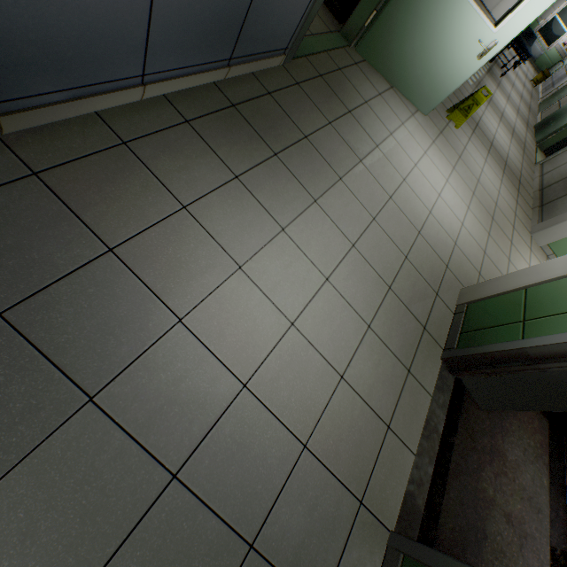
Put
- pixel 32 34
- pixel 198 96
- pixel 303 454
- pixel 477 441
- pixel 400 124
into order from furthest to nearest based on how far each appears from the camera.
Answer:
pixel 400 124
pixel 477 441
pixel 198 96
pixel 303 454
pixel 32 34

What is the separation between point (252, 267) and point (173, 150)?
0.93m

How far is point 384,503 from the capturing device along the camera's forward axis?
5.76 feet

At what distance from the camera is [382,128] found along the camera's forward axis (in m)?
3.51

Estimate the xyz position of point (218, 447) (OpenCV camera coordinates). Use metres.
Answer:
(-0.32, 0.81, 1.39)

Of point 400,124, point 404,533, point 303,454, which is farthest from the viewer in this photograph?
point 400,124

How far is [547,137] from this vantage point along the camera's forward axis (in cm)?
793

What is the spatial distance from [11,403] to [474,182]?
227 inches

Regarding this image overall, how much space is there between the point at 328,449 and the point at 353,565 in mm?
569

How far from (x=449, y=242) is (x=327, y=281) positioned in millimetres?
2124

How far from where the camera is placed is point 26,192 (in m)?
1.34

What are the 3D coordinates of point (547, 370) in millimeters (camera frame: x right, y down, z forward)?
(1894, 627, 2037)

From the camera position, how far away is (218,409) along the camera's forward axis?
145 cm

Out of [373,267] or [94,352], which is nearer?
[94,352]

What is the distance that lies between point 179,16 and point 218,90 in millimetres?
662

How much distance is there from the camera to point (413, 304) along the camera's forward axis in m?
2.61

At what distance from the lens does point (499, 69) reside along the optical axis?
9.48m

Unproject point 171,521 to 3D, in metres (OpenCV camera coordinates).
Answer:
(-0.48, 1.01, 1.21)

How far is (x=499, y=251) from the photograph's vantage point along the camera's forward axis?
4090mm

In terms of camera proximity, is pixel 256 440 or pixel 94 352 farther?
pixel 256 440

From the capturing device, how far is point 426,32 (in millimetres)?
3508

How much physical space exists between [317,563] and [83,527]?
3.68ft

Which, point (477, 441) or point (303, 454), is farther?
point (477, 441)
